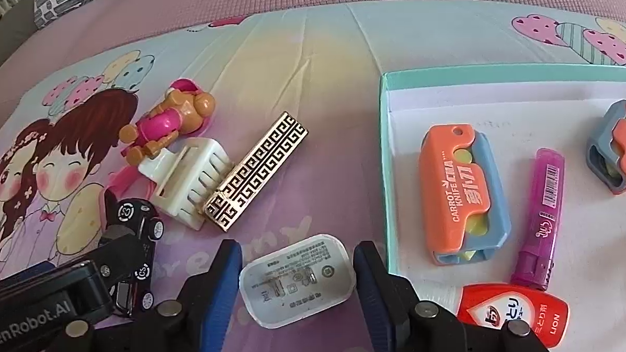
Of the pink-and-lilac printed sheet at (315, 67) and the white charger, the camera is farther from the pink-and-lilac printed sheet.
A ruler laid along the white charger would read about 0.043 m.
Along the camera's viewing axis, the teal-rimmed tray is 0.150 m out.
